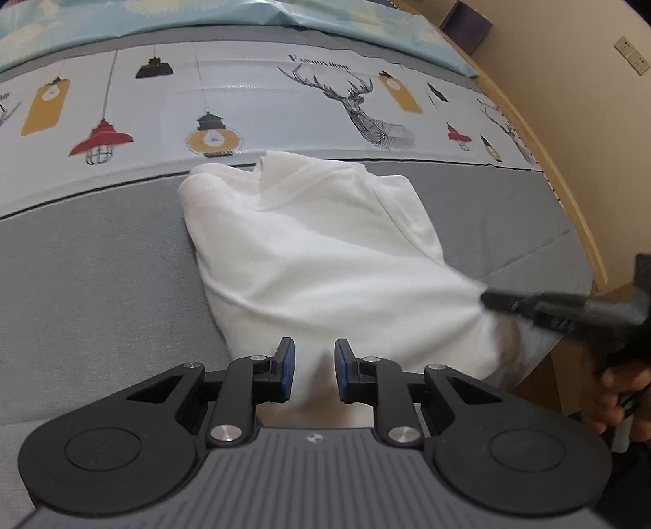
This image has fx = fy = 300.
Now determine: point (x=472, y=210) or the grey mattress cover located at (x=94, y=285), which is farther from the camera? Return JSON. -> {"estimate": "point (x=472, y=210)"}
The grey mattress cover located at (x=94, y=285) and point (x=325, y=156): distance? [centimeters] Return JSON. -> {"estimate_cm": 28.9}
I'd like the distance from the camera to the white garment located at (x=317, y=261). [centimeters] Return JSON. -> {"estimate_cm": 20.2}
The printed sheet located at (x=285, y=106) — depth? [centimeters] Return JSON. -> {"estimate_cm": 36.9}
